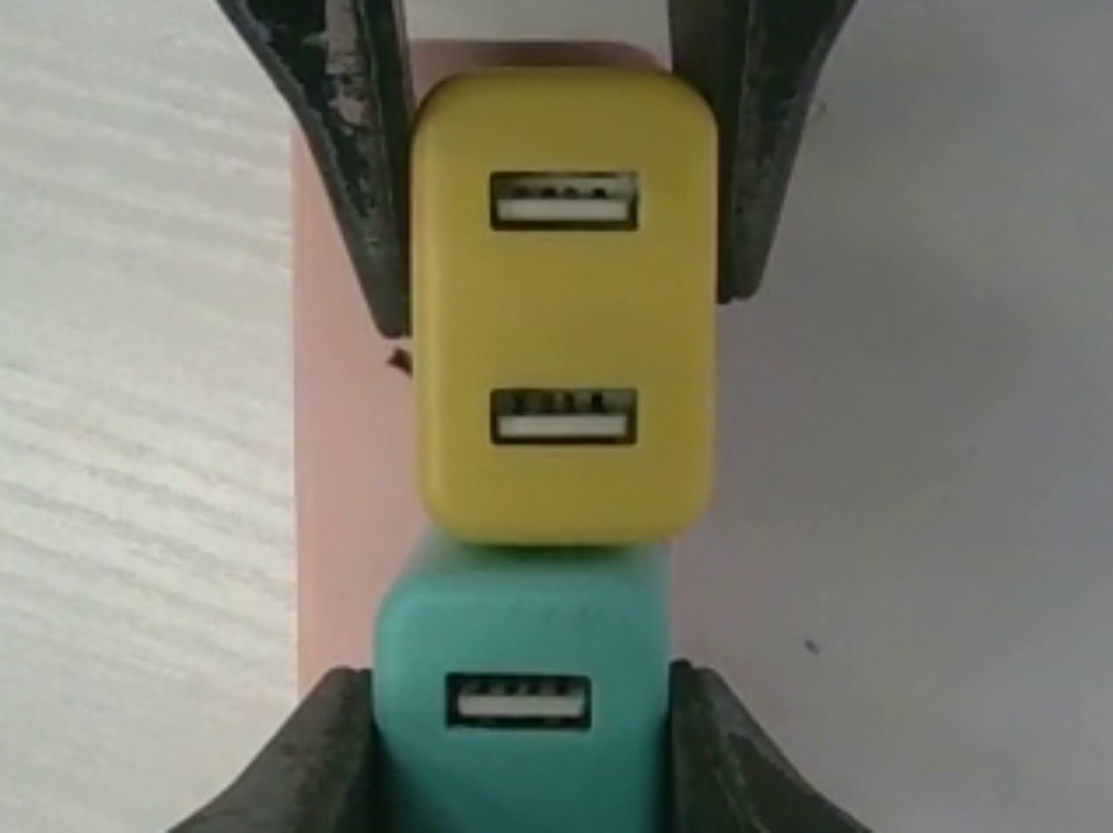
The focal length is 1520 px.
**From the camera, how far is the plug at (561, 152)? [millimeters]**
~124 mm

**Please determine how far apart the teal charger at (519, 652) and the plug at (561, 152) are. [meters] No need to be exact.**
~0.04 m

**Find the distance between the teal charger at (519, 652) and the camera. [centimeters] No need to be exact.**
~13 cm

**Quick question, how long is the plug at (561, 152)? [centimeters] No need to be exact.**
~4 cm

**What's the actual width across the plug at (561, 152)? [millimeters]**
~25 mm

